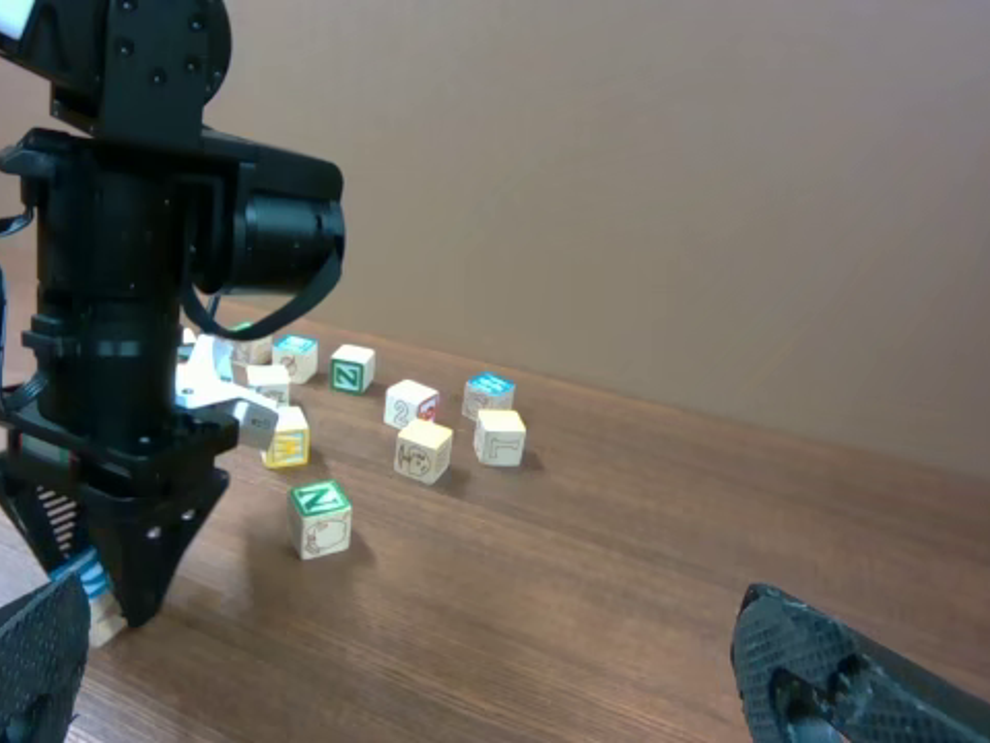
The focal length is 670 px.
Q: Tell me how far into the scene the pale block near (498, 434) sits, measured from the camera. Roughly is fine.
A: 478 mm
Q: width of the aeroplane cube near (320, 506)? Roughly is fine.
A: 35 mm
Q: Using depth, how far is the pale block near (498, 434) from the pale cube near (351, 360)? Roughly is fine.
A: 151 mm
